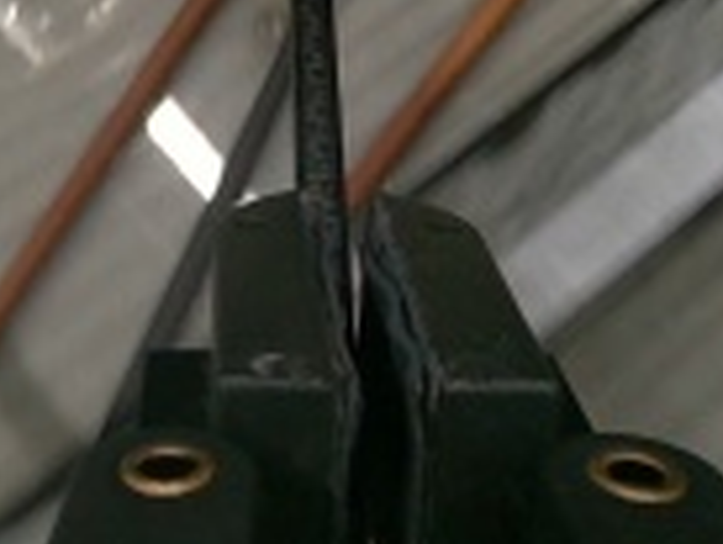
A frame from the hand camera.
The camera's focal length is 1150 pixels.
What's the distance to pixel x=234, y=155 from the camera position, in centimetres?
Estimated at 25.2 cm.
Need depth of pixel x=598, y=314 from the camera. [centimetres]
Around 24.2 cm.
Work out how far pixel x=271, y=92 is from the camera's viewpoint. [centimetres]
Looks like 25.9 cm.
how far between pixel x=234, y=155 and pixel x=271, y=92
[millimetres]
Around 18 mm.
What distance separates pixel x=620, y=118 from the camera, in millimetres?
It's about 226 mm away.
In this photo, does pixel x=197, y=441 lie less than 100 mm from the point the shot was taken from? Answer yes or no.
yes
